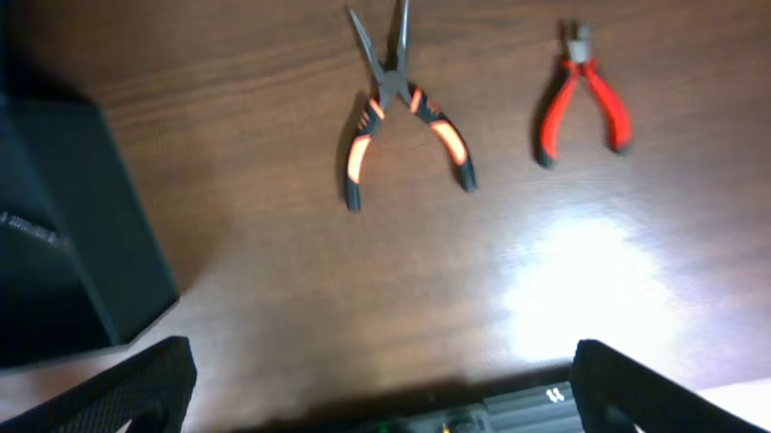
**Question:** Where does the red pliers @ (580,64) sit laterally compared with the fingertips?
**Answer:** Right: 15.1 centimetres

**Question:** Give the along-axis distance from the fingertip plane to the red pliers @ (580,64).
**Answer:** 25.1 centimetres

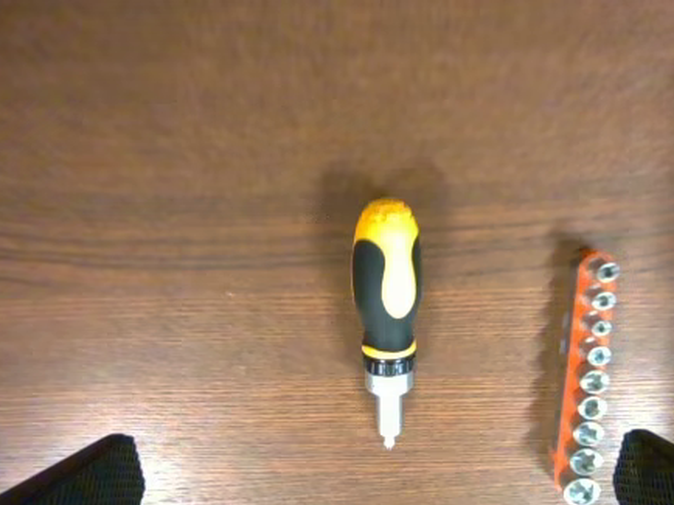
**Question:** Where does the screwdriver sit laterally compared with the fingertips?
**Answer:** Right: 0.2 centimetres

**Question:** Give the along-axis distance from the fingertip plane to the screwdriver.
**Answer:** 11.9 centimetres

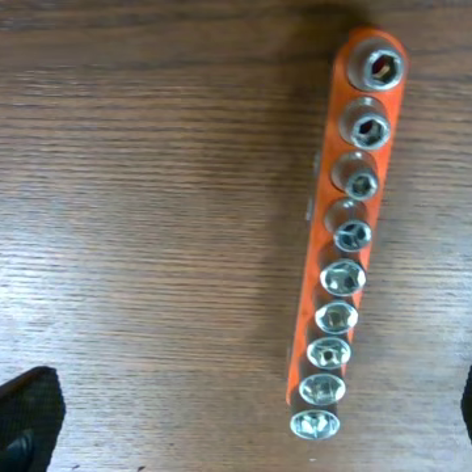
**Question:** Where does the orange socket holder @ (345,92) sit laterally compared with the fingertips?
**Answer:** Right: 1.9 centimetres

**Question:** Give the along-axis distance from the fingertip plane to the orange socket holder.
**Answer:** 3.0 centimetres

